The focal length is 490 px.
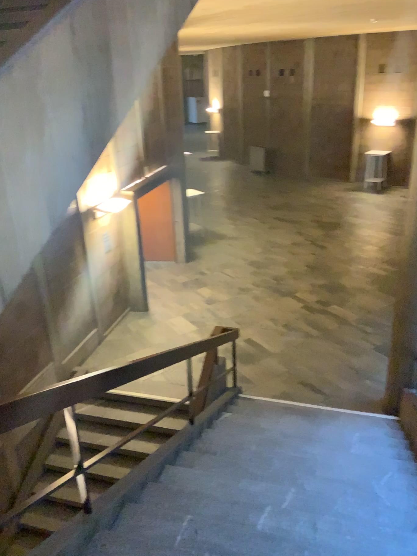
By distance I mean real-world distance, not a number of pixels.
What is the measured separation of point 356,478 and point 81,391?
2330 millimetres

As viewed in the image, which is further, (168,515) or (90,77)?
(168,515)

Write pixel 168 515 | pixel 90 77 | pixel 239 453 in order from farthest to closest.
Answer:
pixel 239 453
pixel 168 515
pixel 90 77

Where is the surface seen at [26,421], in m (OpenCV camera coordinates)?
(-0.74, 0.58, 1.98)

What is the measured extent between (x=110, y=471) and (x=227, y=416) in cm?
207

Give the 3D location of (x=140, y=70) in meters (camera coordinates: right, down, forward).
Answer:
(-0.45, -1.39, 3.22)

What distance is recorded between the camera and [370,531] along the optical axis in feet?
9.34

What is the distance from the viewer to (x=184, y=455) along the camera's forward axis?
12.6ft

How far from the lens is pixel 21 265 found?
217cm

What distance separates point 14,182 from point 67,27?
2.99 ft

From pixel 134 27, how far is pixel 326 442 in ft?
12.3

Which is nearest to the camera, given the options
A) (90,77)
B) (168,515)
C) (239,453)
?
(90,77)

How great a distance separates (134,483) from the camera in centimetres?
308

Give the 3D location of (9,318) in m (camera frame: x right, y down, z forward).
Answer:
(-0.85, 0.17, 2.09)

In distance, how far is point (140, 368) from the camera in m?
2.99

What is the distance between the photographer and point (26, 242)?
7.25 feet

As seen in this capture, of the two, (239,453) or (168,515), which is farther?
(239,453)

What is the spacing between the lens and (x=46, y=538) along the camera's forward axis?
2.31 m

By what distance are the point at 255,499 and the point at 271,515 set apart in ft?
0.73

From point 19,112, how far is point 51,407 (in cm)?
130

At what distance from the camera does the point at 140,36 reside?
3.14m

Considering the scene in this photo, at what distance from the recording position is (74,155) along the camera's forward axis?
2.58 m
